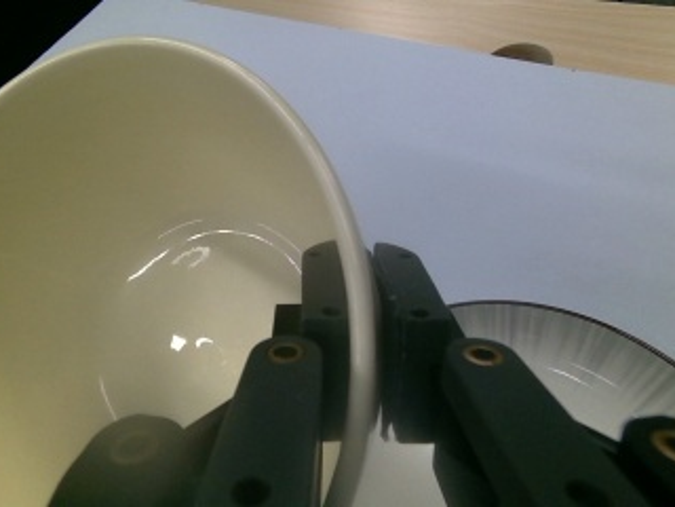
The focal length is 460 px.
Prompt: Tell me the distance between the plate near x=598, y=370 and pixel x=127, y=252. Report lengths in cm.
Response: They're about 19 cm apart.

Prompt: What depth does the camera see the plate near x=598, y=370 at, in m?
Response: 0.20 m or so.

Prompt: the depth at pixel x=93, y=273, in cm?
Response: 15 cm.

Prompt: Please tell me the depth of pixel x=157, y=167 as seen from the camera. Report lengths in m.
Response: Somewhere near 0.14 m.

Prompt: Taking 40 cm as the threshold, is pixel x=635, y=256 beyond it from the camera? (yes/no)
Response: No.

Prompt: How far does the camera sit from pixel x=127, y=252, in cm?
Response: It's about 15 cm away.

